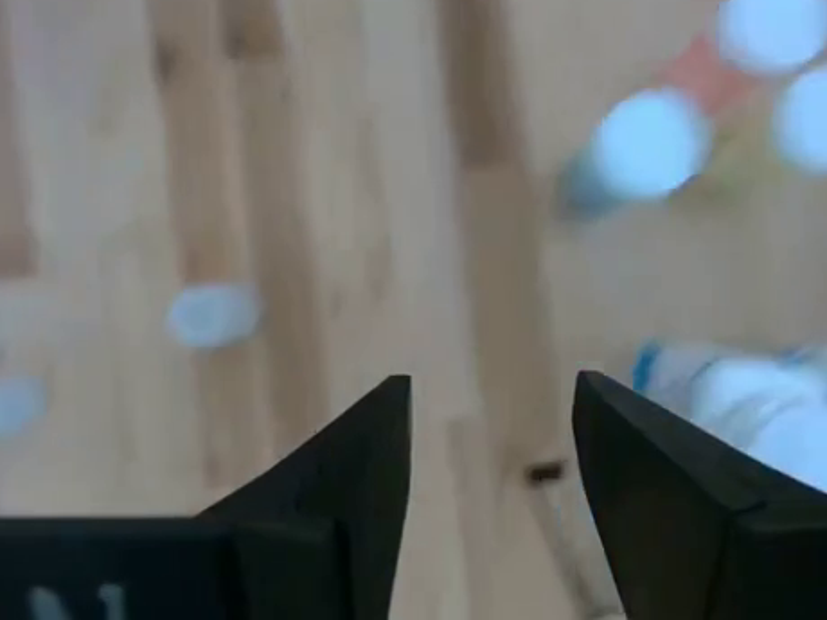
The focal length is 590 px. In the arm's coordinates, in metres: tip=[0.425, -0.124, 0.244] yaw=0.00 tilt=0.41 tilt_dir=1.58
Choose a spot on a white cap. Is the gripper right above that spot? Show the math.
White cap: at (777, 27)
Going straight down, the gripper lands at: (455, 349)
Error right in the picture ≈ 0.077 m
Error up in the picture ≈ 0.091 m
Picture right, in the arm's axes = (cos(yaw), sin(yaw)) = (cos(0.00), sin(0.00)) = (1.000, 0.000)
Picture up, in the arm's axes = (-sin(yaw), cos(yaw)) = (0.000, 1.000)
Move = error right · picture right + error up · picture up = 0.077 · (1.000, 0.000) + 0.091 · (0.000, 1.000) = (0.077, 0.091) m
Target = tip + move = (0.425, -0.124) + (0.077, 0.091) = (0.502, -0.033) m
Length of the move = √(0.077² + 0.091²) = 0.119 m
Lined up (within 0.02 m)? 0.119 ≥ 0.02, so no
